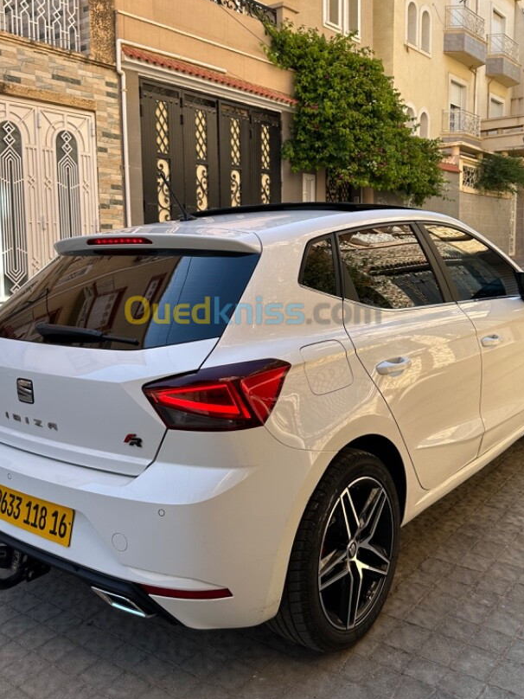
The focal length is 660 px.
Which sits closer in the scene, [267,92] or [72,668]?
[72,668]

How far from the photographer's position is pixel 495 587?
295 cm

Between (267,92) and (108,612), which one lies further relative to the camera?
(267,92)

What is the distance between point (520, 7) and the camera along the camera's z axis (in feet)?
89.8

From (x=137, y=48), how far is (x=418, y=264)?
27.1 feet

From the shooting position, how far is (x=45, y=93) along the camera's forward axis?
28.4 ft

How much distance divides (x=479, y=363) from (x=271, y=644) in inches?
66.1

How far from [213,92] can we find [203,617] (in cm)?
1068

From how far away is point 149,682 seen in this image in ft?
7.85

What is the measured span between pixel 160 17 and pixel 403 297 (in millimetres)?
9113

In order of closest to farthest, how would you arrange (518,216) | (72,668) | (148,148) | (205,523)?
(205,523) → (72,668) → (148,148) → (518,216)

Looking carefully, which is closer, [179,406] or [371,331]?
[179,406]

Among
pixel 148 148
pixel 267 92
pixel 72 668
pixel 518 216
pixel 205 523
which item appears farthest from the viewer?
pixel 518 216

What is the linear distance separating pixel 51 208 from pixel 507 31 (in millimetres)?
24863

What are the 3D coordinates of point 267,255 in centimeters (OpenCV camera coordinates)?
(2, -34, 237)

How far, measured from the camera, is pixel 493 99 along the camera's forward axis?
2652 centimetres

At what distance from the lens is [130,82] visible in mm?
9829

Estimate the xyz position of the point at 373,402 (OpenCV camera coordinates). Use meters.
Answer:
(0.43, 0.20, 2.55)

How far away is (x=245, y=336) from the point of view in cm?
219

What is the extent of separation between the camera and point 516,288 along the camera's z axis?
160 inches

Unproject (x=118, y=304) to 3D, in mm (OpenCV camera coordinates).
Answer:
(-525, -167, 2404)

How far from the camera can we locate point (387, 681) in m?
2.39

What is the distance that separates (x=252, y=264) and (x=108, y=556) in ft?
3.54
